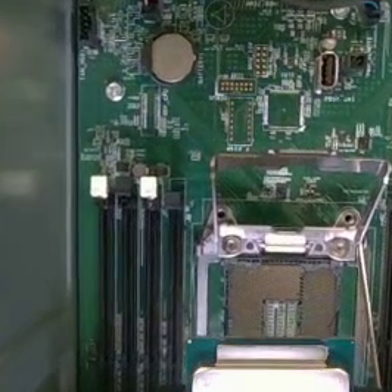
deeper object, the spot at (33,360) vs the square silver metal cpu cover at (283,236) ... The square silver metal cpu cover at (283,236)
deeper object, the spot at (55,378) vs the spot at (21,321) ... The spot at (55,378)
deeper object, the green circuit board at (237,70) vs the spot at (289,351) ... The green circuit board at (237,70)
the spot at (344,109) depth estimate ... 9.7 in
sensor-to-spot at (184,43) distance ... 9.7 in
